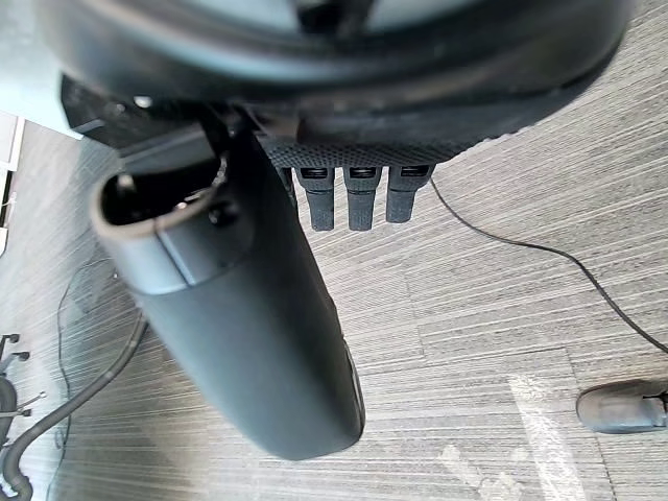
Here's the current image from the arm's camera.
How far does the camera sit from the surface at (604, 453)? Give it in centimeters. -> It's roughly 47.4 cm from the lens.
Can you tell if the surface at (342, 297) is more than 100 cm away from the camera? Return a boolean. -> false
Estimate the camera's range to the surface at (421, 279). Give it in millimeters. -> Around 686 mm.
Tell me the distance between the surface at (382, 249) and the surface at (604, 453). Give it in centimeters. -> ~52.0 cm
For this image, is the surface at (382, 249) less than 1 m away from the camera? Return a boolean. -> true
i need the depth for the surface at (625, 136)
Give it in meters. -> Looks like 0.530 m.
